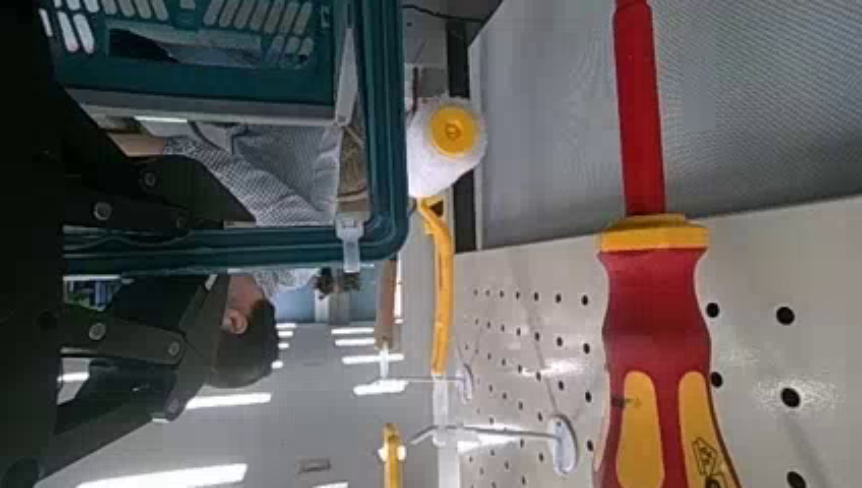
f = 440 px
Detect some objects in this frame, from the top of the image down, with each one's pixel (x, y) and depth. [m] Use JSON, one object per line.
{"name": "white paint roller", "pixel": [446, 137], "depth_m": 0.235}
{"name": "gray cloth", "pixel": [283, 175], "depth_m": 1.135}
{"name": "white pegboard", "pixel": [779, 289], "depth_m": 0.160}
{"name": "metal pegboard hook", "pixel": [464, 381], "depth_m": 0.461}
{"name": "red and yellow screwdriver", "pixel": [661, 428], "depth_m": 0.095}
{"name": "metal pegboard hook", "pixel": [560, 436], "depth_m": 0.290}

